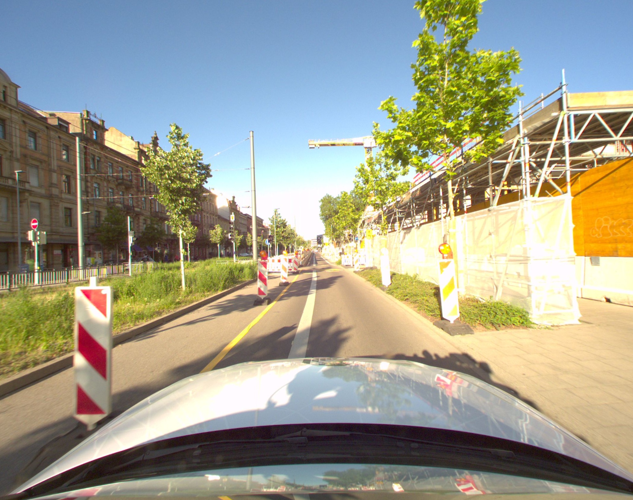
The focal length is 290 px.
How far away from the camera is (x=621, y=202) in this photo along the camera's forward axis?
5881 mm

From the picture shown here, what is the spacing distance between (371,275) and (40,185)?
38072 mm

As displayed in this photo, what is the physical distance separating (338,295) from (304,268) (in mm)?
14489

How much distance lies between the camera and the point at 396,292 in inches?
351

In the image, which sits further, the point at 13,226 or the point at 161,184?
the point at 13,226

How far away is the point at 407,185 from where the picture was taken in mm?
15188

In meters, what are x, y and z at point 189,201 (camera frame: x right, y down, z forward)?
(-4.68, -1.76, 10.67)

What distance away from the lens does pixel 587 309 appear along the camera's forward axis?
5.62 m

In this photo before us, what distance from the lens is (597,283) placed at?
6.44 metres

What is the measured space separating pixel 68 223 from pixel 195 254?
35.0 m

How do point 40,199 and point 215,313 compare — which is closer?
point 215,313

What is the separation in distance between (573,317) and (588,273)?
2.50m

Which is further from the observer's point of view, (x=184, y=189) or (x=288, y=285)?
(x=288, y=285)

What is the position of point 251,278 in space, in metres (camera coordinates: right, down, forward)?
(-3.37, 1.48, 14.96)

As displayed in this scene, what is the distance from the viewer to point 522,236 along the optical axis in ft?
17.1

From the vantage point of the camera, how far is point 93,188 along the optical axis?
129 ft

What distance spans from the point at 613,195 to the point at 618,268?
1.53 m

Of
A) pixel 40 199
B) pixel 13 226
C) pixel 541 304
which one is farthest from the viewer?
pixel 40 199

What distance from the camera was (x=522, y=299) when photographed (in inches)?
214

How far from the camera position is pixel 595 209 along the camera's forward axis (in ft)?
21.2

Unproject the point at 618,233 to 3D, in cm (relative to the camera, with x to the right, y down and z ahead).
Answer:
(643, -34, 598)

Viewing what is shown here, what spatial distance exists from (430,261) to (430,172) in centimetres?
351

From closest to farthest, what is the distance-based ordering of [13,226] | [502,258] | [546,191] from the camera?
[502,258] < [546,191] < [13,226]
